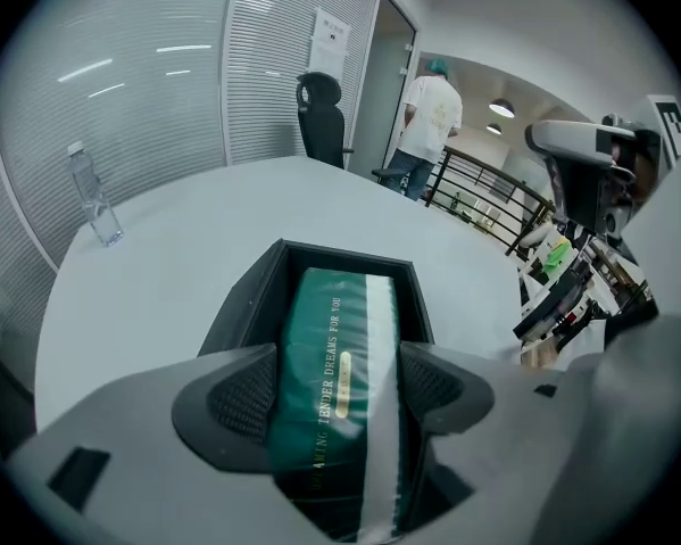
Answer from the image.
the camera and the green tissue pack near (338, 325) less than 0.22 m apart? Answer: Yes
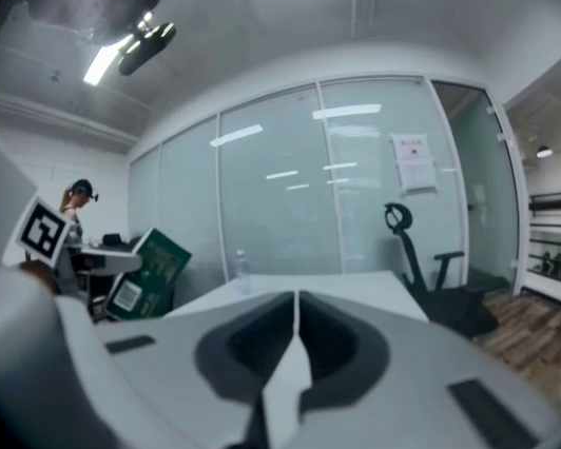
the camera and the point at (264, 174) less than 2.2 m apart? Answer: Yes
